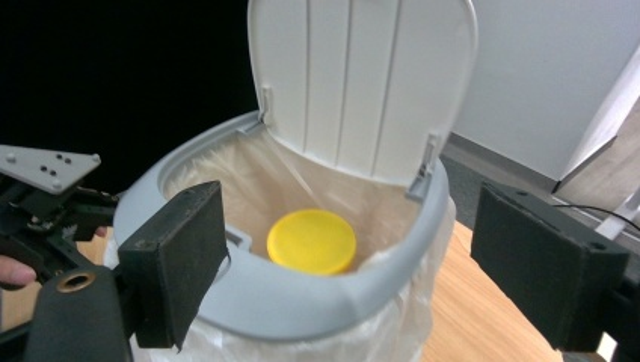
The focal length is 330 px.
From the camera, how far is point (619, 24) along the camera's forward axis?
3.872 feet

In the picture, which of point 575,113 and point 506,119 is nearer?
point 575,113

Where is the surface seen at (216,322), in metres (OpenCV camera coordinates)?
(-0.044, 0.060, 0.139)

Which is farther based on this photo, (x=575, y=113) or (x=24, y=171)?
(x=575, y=113)

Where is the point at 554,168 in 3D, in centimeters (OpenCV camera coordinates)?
(110.0, -5.8, 152.4)

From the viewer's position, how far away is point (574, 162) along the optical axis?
1528mm

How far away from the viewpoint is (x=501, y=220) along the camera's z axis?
85mm

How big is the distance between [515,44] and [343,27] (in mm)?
1569

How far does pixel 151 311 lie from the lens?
6.7cm

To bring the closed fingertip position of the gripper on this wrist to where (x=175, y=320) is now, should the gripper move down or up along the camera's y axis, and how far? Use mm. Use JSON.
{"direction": "down", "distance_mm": 23}

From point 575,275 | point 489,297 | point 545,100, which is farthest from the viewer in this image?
point 545,100

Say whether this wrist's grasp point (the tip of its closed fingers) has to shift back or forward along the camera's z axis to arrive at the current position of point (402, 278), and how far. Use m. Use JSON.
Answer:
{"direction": "forward", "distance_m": 0.048}

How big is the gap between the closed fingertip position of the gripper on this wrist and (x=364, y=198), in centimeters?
17.7

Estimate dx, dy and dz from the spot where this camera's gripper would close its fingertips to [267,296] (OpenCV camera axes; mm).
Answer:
(-32, 45, 32)

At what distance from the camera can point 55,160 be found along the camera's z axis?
27.4 centimetres

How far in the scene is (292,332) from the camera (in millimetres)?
136

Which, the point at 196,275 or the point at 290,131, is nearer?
the point at 196,275

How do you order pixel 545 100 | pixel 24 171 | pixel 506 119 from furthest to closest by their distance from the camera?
pixel 506 119 > pixel 545 100 > pixel 24 171

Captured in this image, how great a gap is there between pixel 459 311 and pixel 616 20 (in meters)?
1.40

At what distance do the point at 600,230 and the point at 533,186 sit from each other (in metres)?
0.33

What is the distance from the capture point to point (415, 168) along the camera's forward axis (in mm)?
238

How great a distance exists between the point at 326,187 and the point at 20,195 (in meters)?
0.25

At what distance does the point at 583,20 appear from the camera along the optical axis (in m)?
1.24

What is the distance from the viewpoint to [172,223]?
0.238ft

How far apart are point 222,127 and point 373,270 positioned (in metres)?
0.18

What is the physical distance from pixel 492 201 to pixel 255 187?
252 millimetres

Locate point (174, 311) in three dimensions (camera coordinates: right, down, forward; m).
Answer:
(-0.031, 0.028, 0.069)
